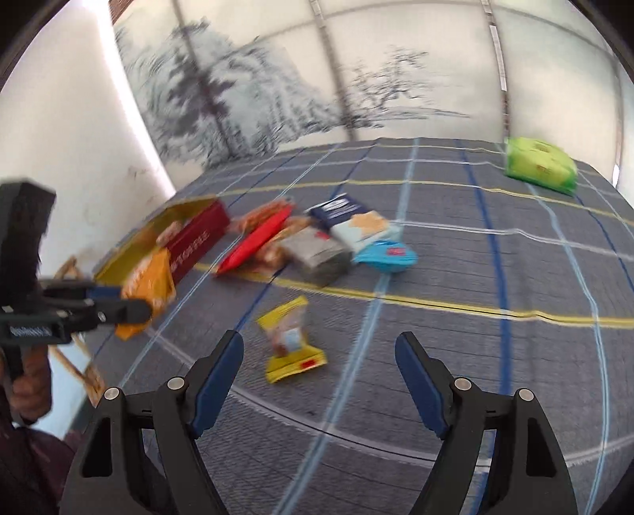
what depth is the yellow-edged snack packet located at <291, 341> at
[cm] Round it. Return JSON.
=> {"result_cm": 15}
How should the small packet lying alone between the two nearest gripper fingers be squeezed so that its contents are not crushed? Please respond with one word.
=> Gently
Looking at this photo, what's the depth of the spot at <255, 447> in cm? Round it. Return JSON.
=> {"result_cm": 12}
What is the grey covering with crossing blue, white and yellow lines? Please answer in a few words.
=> A checked cloth
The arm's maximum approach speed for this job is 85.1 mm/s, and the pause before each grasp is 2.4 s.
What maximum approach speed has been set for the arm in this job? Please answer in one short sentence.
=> The maximum approach speed is 85.1 mm/s.
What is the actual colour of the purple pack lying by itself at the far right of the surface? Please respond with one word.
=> Green
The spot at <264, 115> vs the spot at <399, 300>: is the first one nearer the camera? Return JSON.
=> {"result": false}
